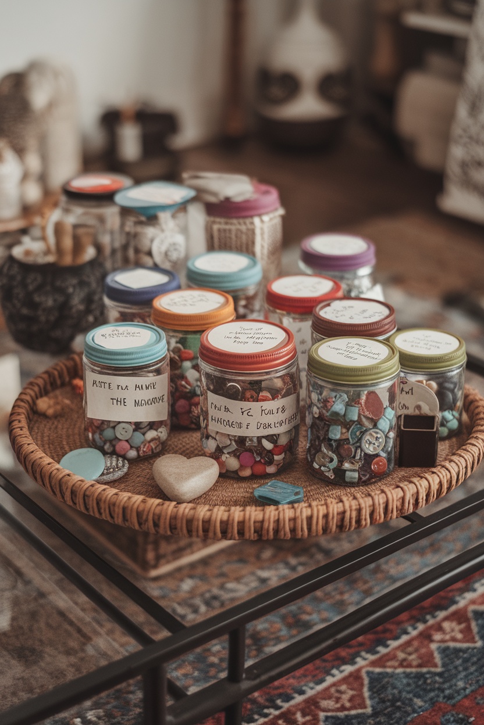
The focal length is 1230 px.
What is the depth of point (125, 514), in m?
0.938
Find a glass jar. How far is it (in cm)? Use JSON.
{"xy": [249, 398], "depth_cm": 95.9}
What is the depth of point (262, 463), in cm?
99.0
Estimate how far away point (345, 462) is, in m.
0.967
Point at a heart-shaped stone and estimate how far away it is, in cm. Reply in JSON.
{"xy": [185, 476], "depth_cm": 96.5}
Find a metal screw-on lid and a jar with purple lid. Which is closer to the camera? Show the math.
Metal screw-on lid: at (353, 360), depth ≈ 95.7 cm
Jar with purple lid: at (249, 228), depth ≈ 121.1 cm
Comparison: 95.7 < 121.1
Closer: metal screw-on lid
